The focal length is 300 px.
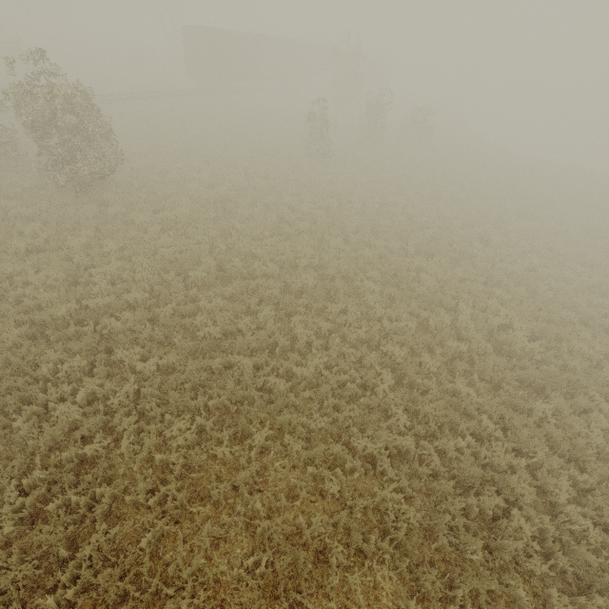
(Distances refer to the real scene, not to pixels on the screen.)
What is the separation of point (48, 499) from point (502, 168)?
32235mm

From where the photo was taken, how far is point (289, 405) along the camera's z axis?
22.8ft

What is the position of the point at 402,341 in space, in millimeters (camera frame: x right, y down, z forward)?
(2813, 1056, 8781)

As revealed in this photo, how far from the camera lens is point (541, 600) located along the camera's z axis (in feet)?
16.8

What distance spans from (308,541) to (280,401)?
8.35 ft

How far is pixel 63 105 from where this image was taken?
10.7m

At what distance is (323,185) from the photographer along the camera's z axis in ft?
54.8

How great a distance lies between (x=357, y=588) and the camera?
4.70 metres

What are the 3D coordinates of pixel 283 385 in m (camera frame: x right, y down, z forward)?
(-0.51, 1.93, 7.23)

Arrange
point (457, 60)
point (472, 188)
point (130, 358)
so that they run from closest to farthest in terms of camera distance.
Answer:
1. point (130, 358)
2. point (472, 188)
3. point (457, 60)

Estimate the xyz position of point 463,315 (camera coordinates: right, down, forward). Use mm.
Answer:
(5018, 344, 9586)

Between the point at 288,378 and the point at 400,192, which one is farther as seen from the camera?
the point at 400,192

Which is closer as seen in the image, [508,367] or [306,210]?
[508,367]

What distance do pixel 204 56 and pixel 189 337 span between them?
104 ft

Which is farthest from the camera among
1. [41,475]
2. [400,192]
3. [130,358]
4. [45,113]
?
[400,192]

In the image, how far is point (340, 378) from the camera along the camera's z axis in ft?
24.6

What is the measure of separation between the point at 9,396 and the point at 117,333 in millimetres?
2298

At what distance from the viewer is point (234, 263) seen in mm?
10141

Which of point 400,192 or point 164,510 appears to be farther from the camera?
point 400,192

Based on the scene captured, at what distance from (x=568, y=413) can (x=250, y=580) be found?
318 inches

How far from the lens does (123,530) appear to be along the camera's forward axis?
16.7 feet

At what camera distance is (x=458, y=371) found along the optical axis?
27.9 ft
